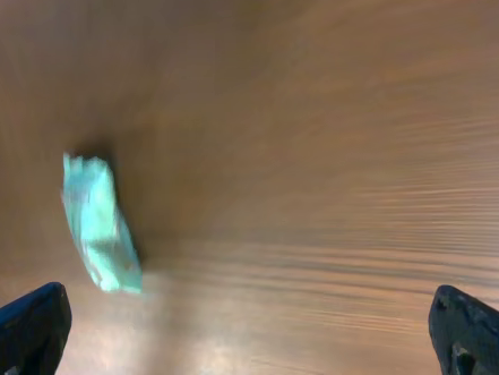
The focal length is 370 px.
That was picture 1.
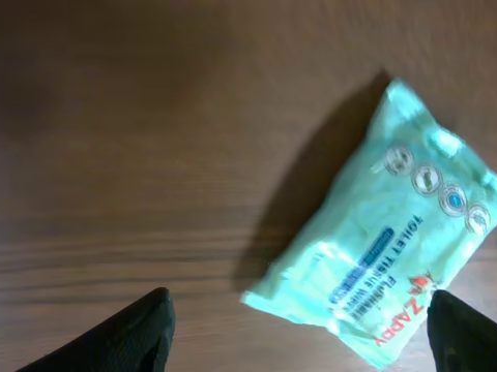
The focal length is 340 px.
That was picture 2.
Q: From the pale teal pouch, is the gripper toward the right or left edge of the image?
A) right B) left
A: B
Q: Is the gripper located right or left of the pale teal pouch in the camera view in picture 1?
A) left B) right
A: B
